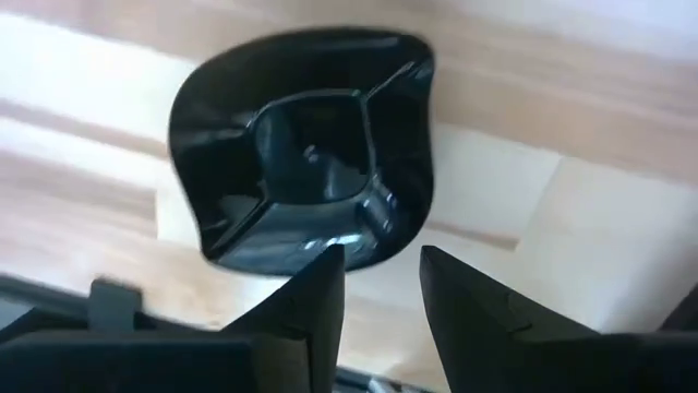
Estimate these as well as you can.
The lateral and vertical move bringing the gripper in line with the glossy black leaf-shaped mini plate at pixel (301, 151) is 2.7 cm to the left and 2.8 cm up.
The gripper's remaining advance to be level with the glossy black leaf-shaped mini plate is 2.4 cm.
